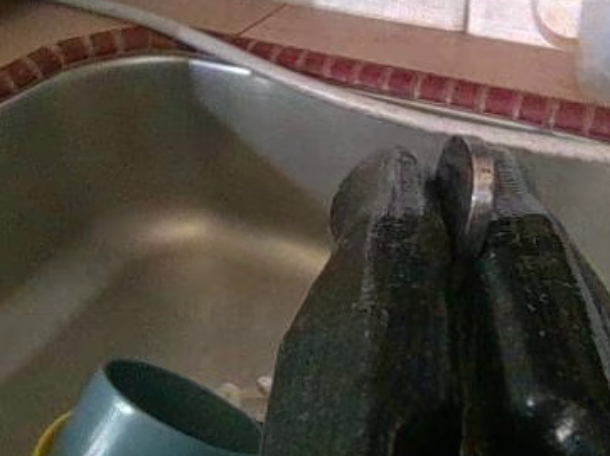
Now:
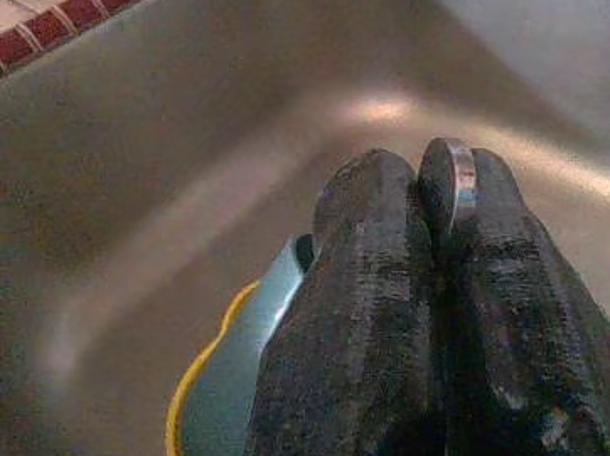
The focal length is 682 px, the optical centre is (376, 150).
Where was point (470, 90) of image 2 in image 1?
[264, 208]
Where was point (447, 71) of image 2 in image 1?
[241, 192]
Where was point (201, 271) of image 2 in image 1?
out of view
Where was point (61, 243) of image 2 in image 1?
out of view
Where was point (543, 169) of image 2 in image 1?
hidden
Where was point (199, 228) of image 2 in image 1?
out of view
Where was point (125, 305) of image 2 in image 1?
out of view
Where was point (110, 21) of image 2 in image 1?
out of view
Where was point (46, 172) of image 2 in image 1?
out of view
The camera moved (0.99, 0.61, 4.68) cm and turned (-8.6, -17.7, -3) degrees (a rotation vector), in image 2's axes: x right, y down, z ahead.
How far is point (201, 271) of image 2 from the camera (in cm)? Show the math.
Same point in image 1: out of view, so can't triangulate
Estimated depth ≈ 38.7 cm
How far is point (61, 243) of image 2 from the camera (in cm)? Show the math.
Same point in image 1: out of view, so can't triangulate
Estimated depth ≈ 35.5 cm
